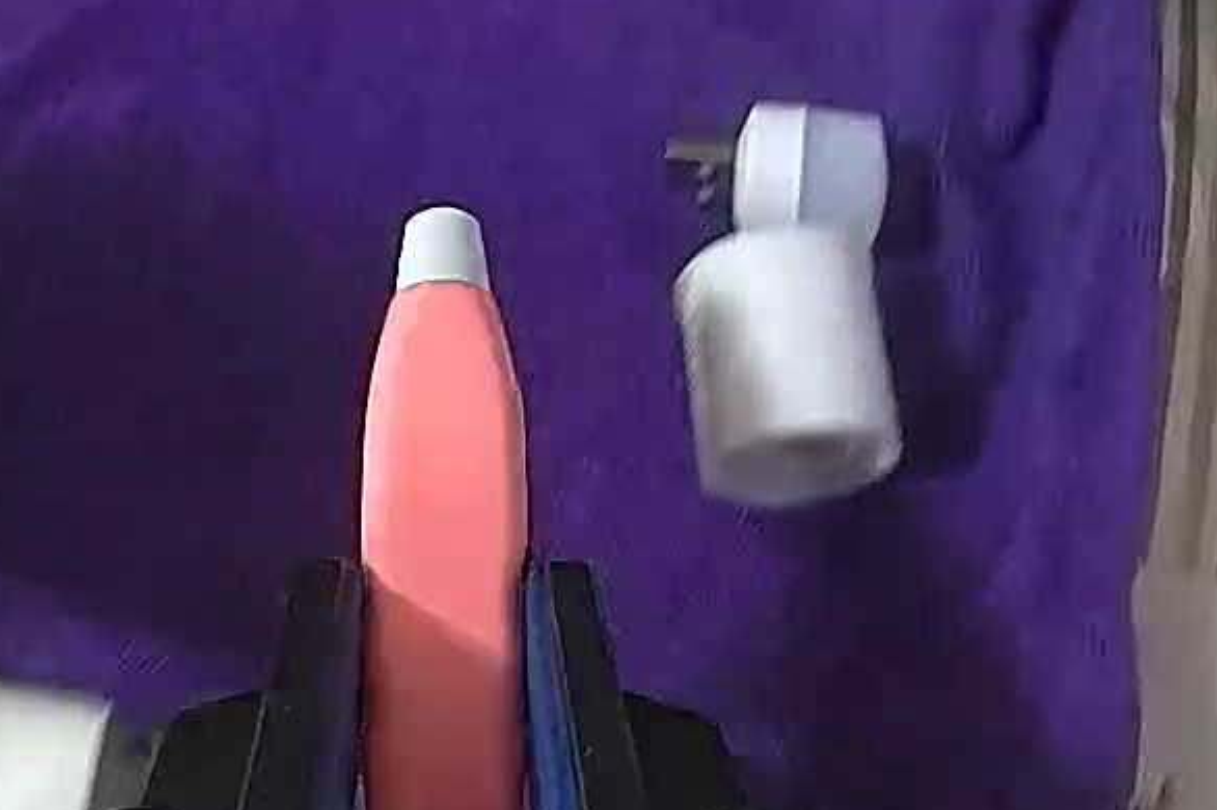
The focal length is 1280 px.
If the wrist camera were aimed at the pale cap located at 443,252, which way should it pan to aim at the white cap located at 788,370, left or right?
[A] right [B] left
[A]
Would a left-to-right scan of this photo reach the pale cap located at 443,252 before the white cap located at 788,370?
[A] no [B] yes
[B]
